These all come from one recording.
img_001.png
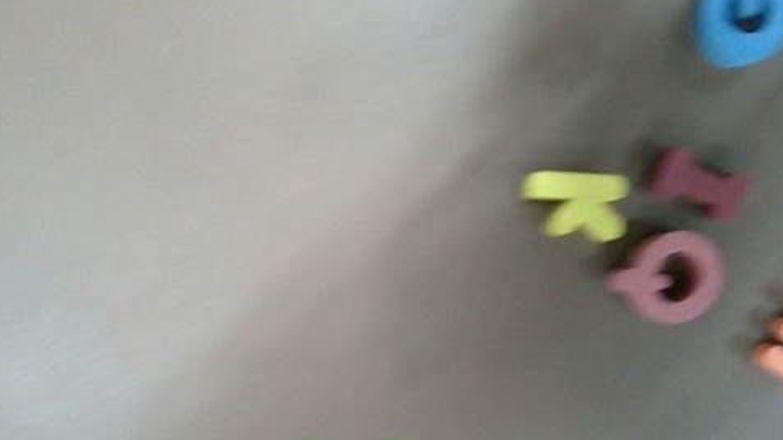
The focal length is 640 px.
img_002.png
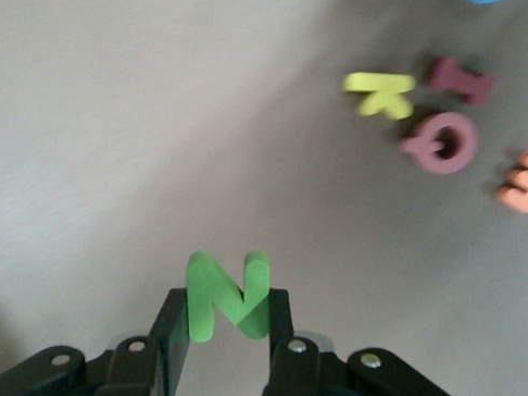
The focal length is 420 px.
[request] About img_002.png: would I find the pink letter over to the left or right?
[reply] right
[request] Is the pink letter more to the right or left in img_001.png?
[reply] right
